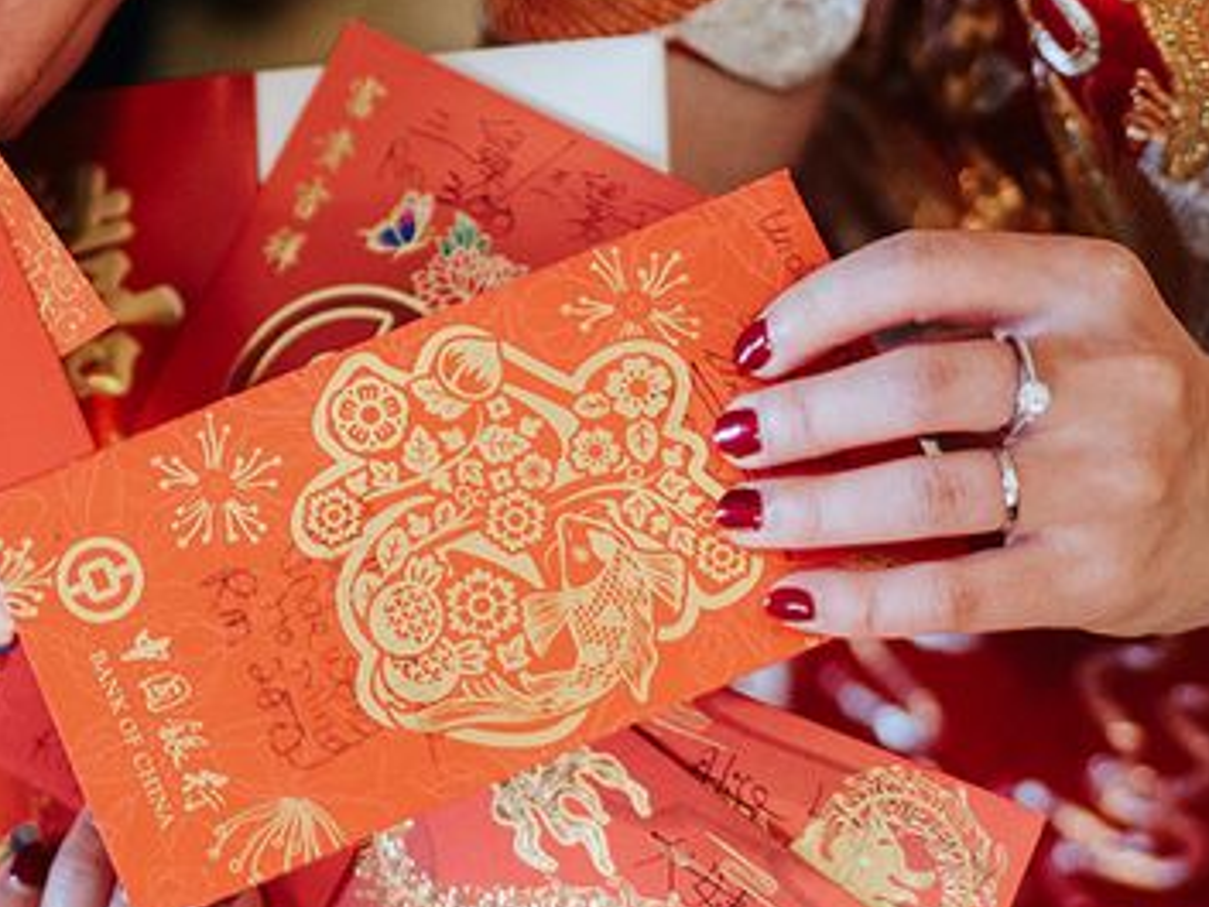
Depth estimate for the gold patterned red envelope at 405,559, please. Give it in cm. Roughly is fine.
roughly 54 cm
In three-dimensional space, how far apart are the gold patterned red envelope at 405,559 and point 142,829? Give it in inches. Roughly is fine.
roughly 3 in
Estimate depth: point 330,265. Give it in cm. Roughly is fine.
roughly 59 cm
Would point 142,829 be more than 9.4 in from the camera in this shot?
yes
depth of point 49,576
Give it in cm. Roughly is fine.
roughly 54 cm
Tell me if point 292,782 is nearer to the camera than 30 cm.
no
